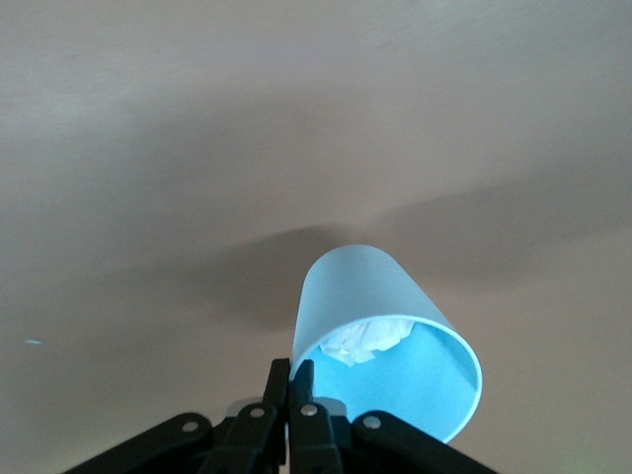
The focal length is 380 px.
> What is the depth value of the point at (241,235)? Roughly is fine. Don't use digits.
two hundred sixty-six millimetres
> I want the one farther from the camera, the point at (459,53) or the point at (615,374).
the point at (615,374)
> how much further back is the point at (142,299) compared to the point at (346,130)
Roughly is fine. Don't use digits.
fifty-two millimetres
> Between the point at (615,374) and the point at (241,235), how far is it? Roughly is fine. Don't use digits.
three hundred fifteen millimetres
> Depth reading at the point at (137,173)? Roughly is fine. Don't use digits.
two hundred forty-seven millimetres
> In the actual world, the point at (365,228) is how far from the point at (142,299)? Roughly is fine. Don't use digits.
one hundred seventy-four millimetres
